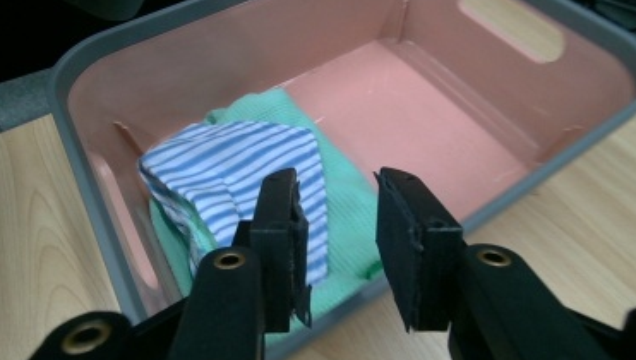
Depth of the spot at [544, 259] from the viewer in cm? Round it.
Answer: 23
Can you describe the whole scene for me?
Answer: A pink tray with a grey rim and cut-out handles sits on a light wood-grain surface. Inside it, a blue-and-white striped cloth lies on top of a textured green one, while the rest of the tray floor looks empty. Two black gripper jaws reach in from the bottom of the view, and the area beyond the tray is dark.
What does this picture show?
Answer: Black gripper jaws are poised over a pink tray with a grey rim that holds a green cloth and a blue-and-white striped cloth.
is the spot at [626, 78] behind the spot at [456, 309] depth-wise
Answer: Yep.
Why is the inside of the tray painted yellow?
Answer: It isn't yellow; the inside is pink.
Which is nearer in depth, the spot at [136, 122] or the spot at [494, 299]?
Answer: spot at [494, 299]
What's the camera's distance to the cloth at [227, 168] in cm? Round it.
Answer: 22
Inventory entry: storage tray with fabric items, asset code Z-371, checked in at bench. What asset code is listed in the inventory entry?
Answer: Z-371
